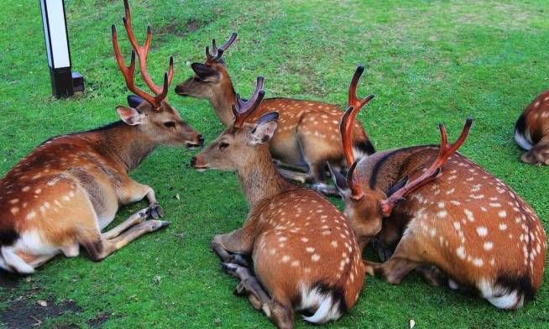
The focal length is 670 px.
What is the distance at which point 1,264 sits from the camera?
4531mm

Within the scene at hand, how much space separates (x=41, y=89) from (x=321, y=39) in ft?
11.6

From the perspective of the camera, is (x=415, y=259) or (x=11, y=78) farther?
(x=11, y=78)

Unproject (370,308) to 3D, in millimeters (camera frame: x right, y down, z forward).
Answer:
(605, 907, 4238)

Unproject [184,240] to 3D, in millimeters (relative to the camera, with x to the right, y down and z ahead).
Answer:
(-678, 571, 5055)

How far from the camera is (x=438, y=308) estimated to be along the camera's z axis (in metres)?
4.27

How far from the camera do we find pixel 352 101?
472 cm

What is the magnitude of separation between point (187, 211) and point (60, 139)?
1.26m

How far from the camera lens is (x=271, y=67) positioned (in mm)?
8172

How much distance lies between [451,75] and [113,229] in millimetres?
4488

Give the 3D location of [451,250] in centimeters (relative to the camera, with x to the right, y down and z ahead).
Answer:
(110, 54, 420)

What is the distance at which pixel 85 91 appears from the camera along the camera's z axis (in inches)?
313

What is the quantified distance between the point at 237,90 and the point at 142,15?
9.70 feet

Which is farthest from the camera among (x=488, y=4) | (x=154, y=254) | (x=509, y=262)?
(x=488, y=4)

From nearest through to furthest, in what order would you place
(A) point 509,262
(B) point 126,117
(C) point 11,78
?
1. (A) point 509,262
2. (B) point 126,117
3. (C) point 11,78

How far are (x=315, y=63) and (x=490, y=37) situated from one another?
7.91 feet

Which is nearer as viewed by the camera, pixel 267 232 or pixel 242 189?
pixel 267 232

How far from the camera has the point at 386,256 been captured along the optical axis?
191 inches

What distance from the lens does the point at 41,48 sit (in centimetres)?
944

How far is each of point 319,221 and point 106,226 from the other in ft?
6.30

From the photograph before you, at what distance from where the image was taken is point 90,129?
6.58 m

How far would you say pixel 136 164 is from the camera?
5984 mm

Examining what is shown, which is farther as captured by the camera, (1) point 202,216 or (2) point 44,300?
(1) point 202,216
